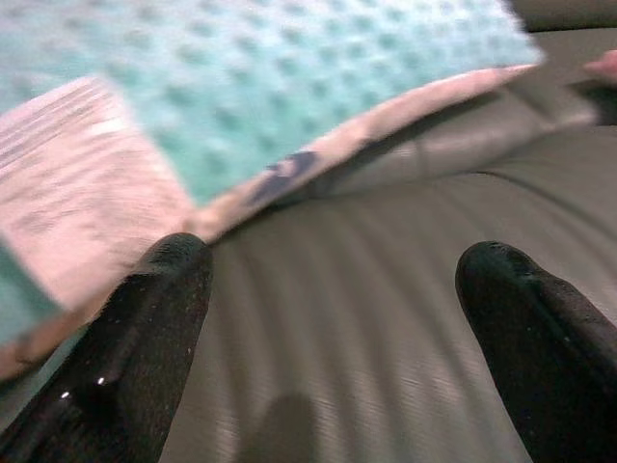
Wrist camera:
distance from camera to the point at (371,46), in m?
0.226 m
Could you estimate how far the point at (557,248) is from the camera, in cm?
21.0 cm
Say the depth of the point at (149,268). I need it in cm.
7.8 cm
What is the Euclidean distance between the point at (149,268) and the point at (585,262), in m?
0.218 m
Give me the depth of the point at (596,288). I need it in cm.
19.2 cm
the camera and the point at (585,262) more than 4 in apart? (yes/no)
Yes
